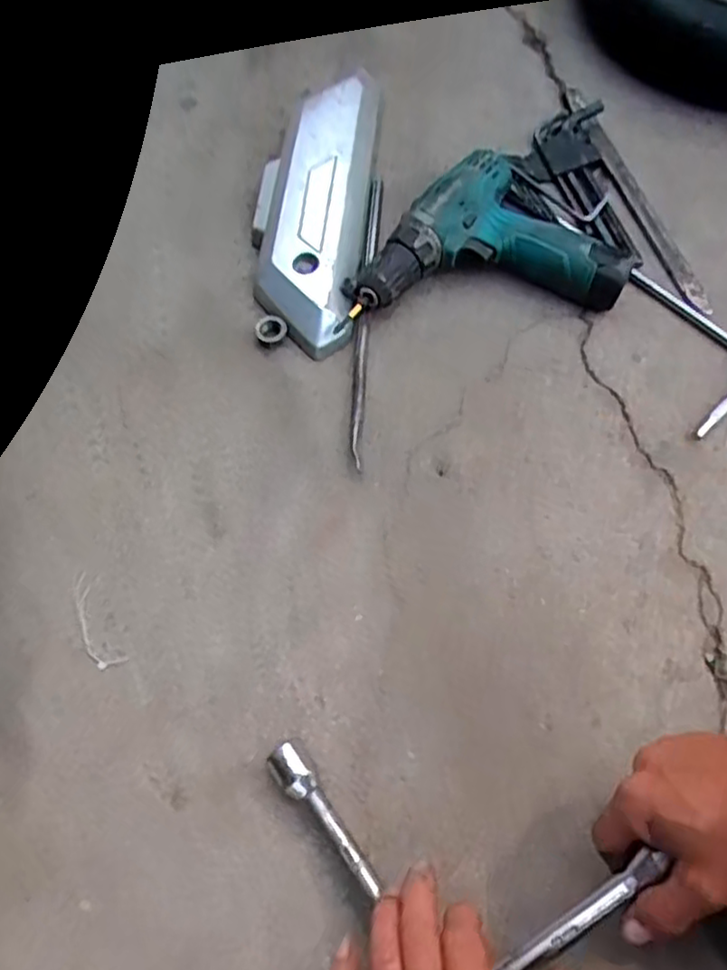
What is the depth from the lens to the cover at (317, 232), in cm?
63.3
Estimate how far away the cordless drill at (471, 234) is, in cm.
61.3
